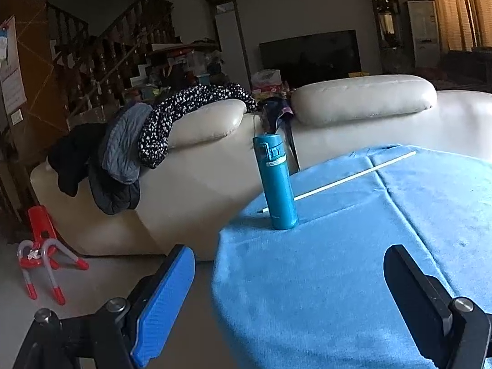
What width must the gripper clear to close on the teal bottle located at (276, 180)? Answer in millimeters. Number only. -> 59
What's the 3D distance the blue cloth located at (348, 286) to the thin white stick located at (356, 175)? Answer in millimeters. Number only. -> 424
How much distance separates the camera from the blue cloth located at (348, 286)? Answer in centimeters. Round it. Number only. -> 45
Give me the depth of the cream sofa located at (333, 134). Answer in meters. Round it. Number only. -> 0.95
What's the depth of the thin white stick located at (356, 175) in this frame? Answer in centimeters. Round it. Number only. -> 81
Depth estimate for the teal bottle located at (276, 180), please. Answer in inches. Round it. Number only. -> 23
